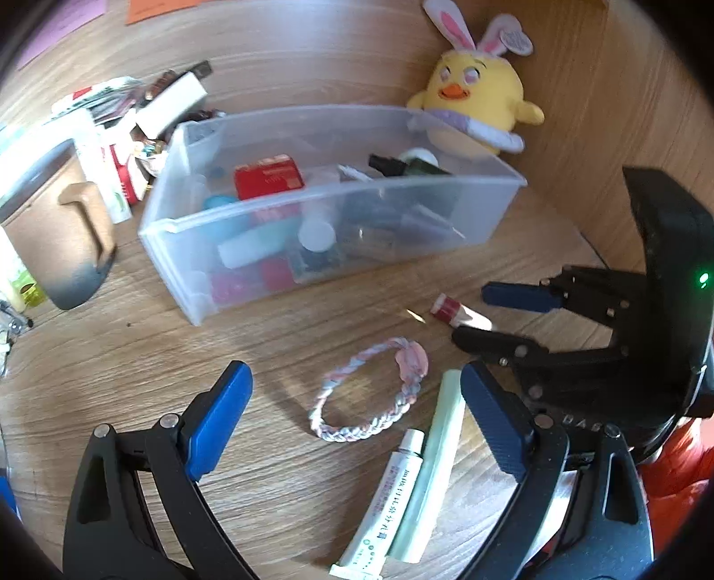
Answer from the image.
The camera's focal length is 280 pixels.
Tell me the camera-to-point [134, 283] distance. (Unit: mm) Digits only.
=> 161
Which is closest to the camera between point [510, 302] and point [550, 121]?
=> point [510, 302]
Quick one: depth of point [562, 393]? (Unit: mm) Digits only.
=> 91
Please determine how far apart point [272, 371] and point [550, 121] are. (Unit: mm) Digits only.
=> 458
